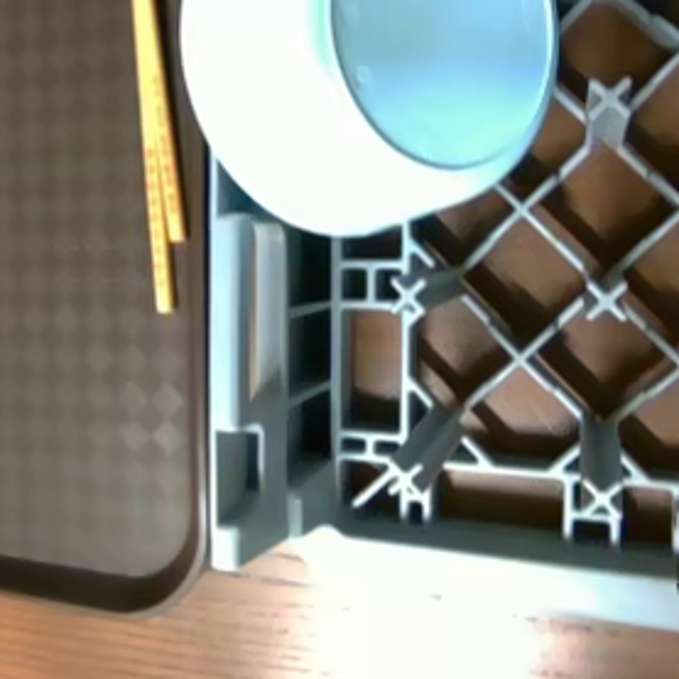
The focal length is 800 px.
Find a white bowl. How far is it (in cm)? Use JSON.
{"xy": [368, 11], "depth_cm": 20.1}
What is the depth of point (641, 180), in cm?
28.5
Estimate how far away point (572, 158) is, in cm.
28.1
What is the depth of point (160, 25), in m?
0.35
